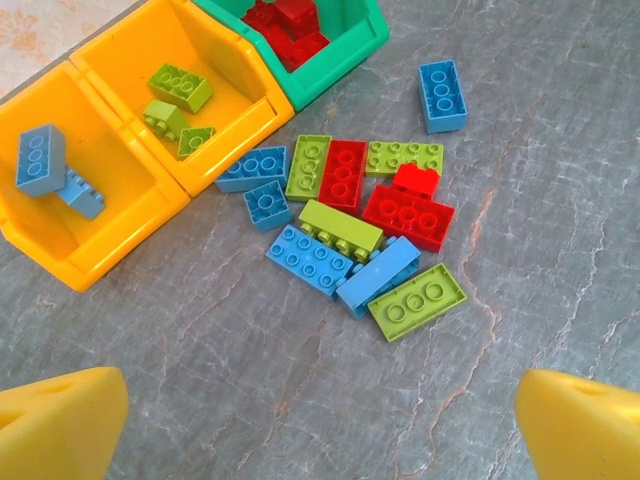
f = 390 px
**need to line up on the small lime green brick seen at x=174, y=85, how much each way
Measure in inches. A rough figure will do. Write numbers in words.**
Six inches left; two inches up

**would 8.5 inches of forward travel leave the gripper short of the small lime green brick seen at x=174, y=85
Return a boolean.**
True

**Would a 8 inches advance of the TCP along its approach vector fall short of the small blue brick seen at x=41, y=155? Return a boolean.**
True

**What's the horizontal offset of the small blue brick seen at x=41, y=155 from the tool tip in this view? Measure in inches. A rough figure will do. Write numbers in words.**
Ten inches left

